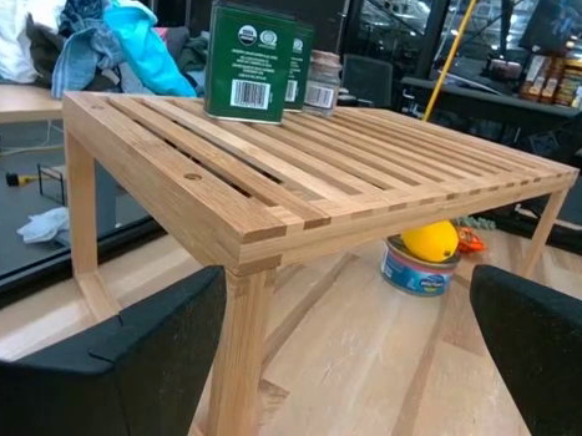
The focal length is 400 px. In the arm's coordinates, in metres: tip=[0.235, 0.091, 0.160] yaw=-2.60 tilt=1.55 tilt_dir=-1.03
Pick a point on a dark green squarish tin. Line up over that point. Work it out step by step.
Dark green squarish tin: at (251, 41)
Spot straight below the gripper: below the picture
Gap right in the picture ≈ -0.063 m
Gap up in the picture ≈ 0.216 m
Picture right, in the arm's axes = (cos(yaw), sin(yaw)) = (cos(-2.60), sin(-2.60)) = (-0.857, -0.516)
Picture up, in the arm's axes = (-sin(yaw), cos(yaw)) = (0.516, -0.857)
Move = gap right * picture right + gap up * picture up = -0.063 * (-0.857, -0.516) + 0.216 * (0.516, -0.857) = (0.165, -0.153) m
New position = tip + move = (0.235, 0.091) + (0.165, -0.153) = (0.400, -0.062) m
Length of the move = sqrt(0.165^2 + (-0.153)^2) = 0.225 m
Lined up to begin with (within 0.02 m)? 0.225 >= 0.02, so no
